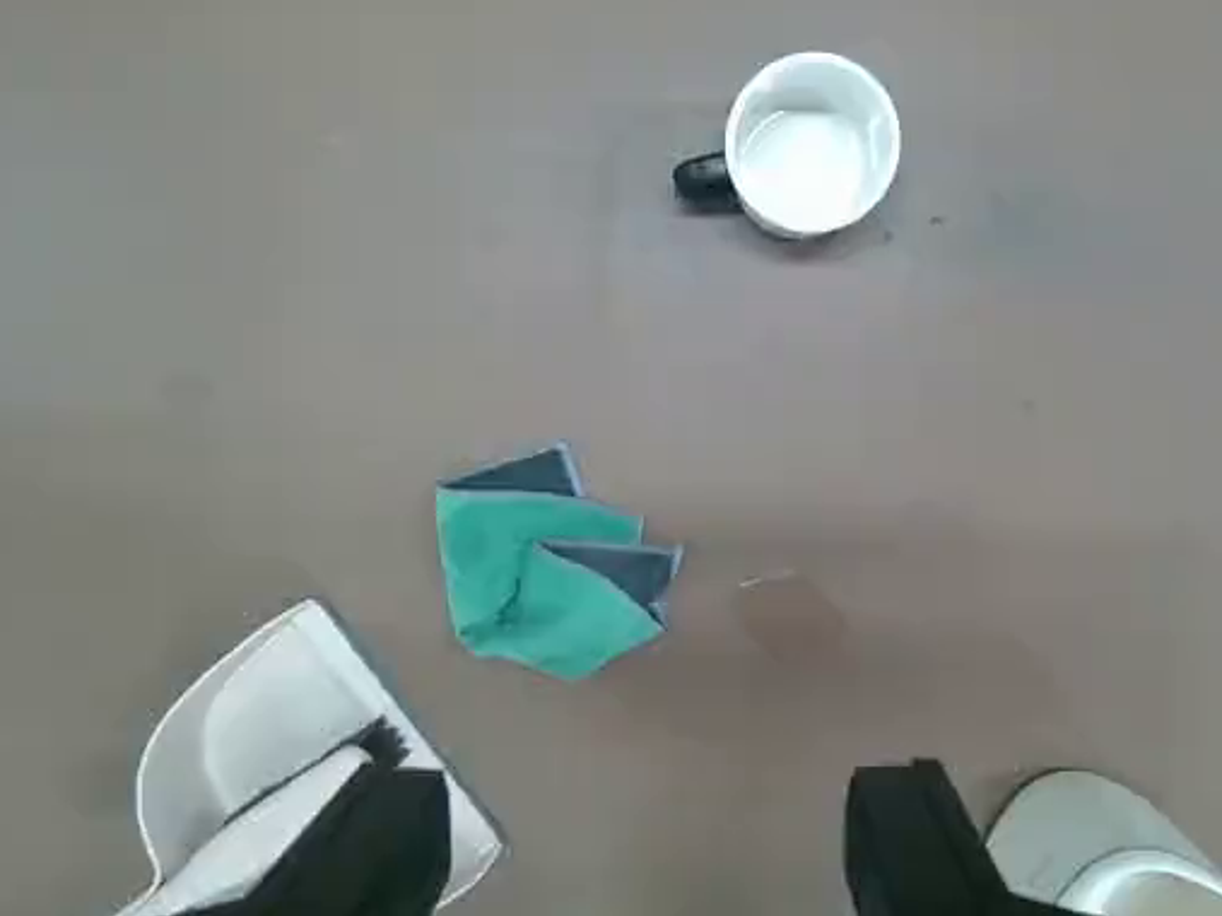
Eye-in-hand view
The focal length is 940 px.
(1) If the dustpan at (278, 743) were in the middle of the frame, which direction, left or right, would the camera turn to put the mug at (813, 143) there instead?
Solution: right
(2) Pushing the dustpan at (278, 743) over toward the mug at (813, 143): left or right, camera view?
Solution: right
